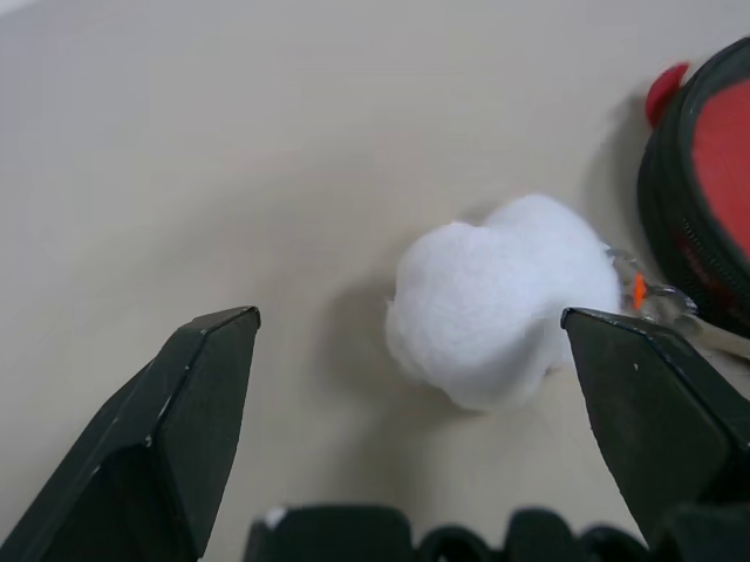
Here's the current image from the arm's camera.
With the gripper opened to 0.044 m, will the pom-pom at pixel x=504, y=299 fit between the fingers? Reply YES or NO. NO
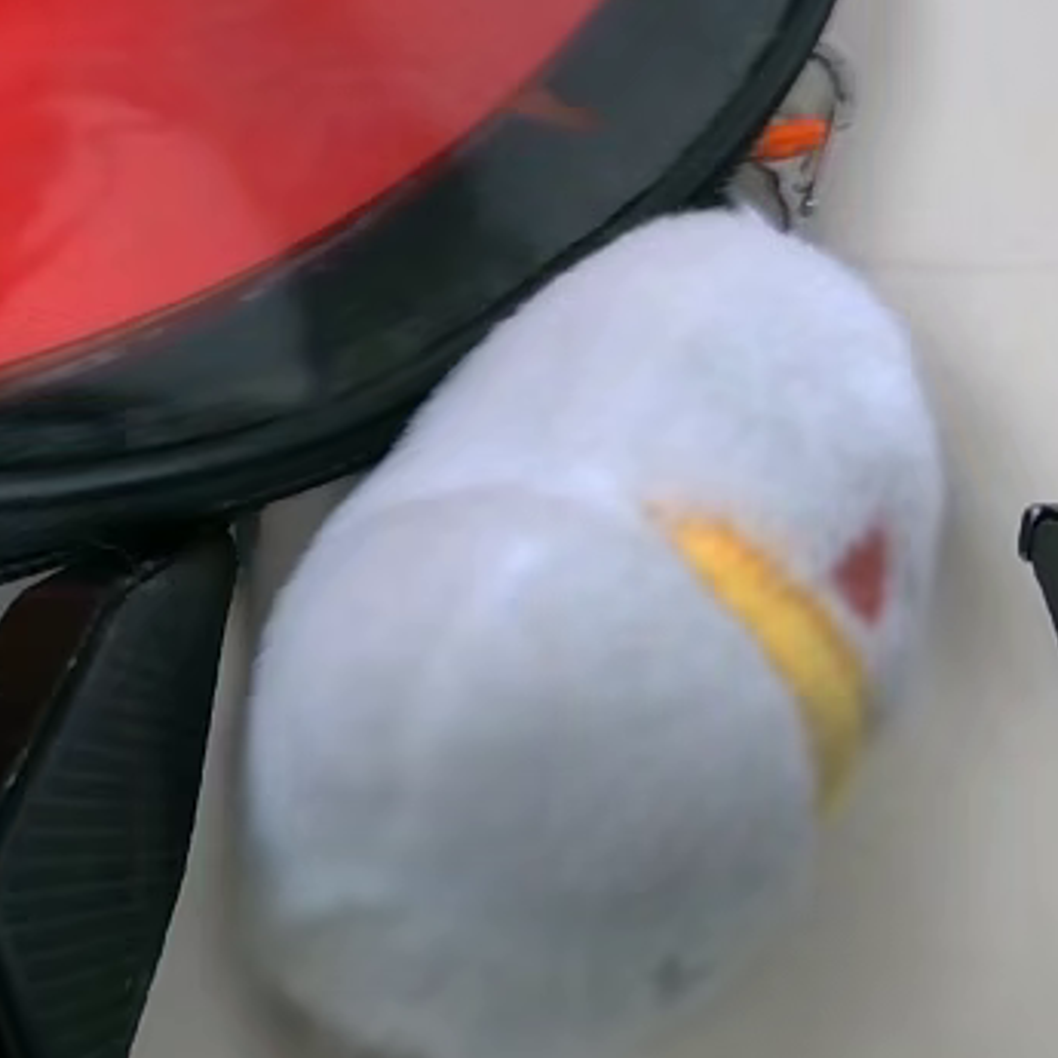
With the gripper opened to 0.02 m, will the white plush charm at pixel x=581, y=667 fit between the fingers? Reply YES or NO. NO
